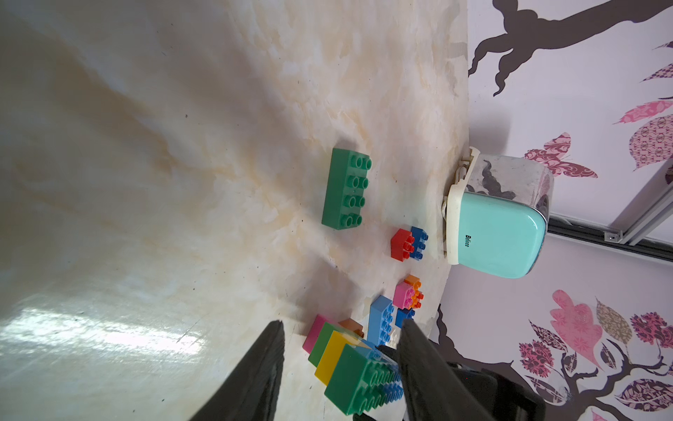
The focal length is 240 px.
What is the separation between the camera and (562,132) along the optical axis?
56.2cm

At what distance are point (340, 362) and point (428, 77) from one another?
338mm

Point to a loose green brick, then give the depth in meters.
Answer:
(346, 193), 0.196 meters

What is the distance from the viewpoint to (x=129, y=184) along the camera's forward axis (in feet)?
0.325

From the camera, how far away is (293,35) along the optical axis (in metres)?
0.145

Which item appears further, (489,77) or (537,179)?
(489,77)

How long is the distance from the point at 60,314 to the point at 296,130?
0.452 ft

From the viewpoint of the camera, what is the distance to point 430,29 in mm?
301

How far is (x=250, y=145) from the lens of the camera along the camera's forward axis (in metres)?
0.138

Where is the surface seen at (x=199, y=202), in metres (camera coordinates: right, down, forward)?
(-0.072, 0.000, 0.122)

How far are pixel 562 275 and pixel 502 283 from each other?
0.162 metres

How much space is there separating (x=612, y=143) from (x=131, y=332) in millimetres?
855

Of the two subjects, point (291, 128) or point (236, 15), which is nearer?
point (236, 15)

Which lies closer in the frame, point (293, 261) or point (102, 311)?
point (102, 311)

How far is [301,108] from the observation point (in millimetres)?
163

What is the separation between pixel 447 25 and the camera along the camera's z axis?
0.342 meters

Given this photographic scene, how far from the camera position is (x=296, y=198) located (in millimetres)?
176

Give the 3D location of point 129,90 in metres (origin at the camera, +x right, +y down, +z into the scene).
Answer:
(-0.083, -0.041, 0.093)
